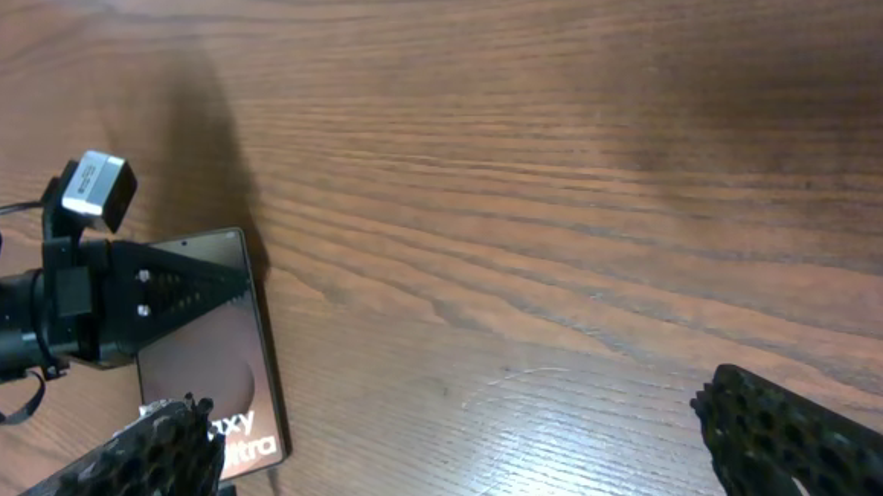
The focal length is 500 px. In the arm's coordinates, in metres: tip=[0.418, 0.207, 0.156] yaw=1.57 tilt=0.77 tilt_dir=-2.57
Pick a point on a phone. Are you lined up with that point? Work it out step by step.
Phone: pixel (205, 360)
Where the gripper would land if it went straight down: (598, 380)
Offset right in the picture ~ -0.246 m
Offset up in the picture ~ 0.006 m
Picture right, in the arm's axes = (cos(yaw), sin(yaw)) = (cos(1.57), sin(1.57)) = (0.001, 1.000)
Picture up, in the arm's axes = (-sin(yaw), cos(yaw)) = (-1.000, 0.001)
Move = offset right * picture right + offset up * picture up = -0.246 * (0.001, 1.000) + 0.006 * (-1.000, 0.001) = (-0.006, -0.246) m
New position = tip + move = (0.418, 0.207) + (-0.006, -0.246) = (0.412, -0.039) m
Distance to move = sqrt((-0.006)**2 + (-0.246)**2) = 0.246 m
Lined up (within 0.02 m)? 0.246 >= 0.02, so no
